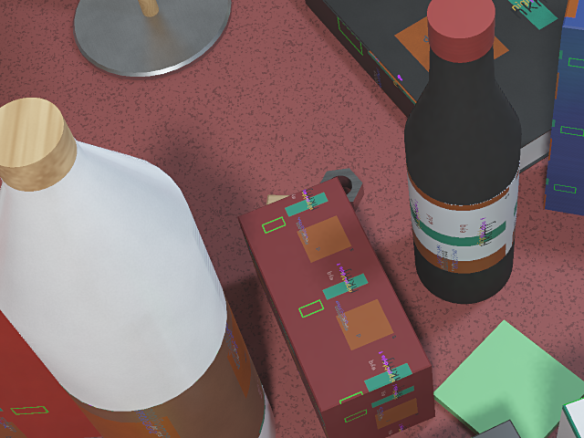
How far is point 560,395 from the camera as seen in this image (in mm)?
637

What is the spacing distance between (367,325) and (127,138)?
0.863 ft

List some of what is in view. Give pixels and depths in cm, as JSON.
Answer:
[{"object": "box", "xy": [339, 315], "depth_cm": 60.6}]

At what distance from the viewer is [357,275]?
2.024 feet

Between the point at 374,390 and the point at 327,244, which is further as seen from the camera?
the point at 327,244

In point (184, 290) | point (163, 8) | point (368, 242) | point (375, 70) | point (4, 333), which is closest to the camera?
point (184, 290)

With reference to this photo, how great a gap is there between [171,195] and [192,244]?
0.021 meters

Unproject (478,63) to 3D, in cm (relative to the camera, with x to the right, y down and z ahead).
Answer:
(8.5, -7.1, 51.1)

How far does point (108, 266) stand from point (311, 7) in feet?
1.413

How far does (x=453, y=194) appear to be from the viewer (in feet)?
1.891

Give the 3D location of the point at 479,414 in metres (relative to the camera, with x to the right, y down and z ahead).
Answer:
(0.106, 0.111, 0.638)

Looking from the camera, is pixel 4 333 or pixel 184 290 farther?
pixel 4 333

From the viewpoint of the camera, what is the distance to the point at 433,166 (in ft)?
1.854

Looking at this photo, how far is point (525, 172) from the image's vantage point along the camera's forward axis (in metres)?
0.723

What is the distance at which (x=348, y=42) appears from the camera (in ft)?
2.568

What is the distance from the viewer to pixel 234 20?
0.823 m

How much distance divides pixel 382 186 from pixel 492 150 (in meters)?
0.182

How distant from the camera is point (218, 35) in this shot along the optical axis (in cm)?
80.9
